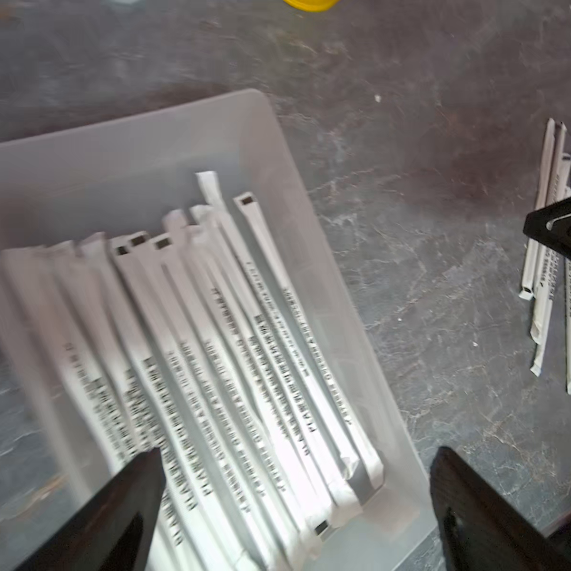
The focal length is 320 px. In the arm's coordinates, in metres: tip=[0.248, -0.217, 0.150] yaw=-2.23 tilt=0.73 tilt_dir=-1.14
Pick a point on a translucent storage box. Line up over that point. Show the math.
Translucent storage box: pixel (64, 185)
Going straight down, the gripper lands at: (218, 395)
Error right in the picture ≈ -0.100 m
Error up in the picture ≈ 0.125 m
Picture right, in the arm's axes = (cos(yaw), sin(yaw)) = (cos(-2.23), sin(-2.23)) = (-0.612, -0.790)
Picture up, in the arm's axes = (-sin(yaw), cos(yaw)) = (0.790, -0.612)
Move = error right * picture right + error up * picture up = -0.100 * (-0.612, -0.790) + 0.125 * (0.790, -0.612) = (0.160, 0.003) m
Target = tip + move = (0.248, -0.217) + (0.160, 0.003) = (0.408, -0.214) m
Distance to move = sqrt(0.160^2 + 0.003^2) = 0.160 m
Lined up to begin with (within 0.02 m)? 0.160 >= 0.02, so no
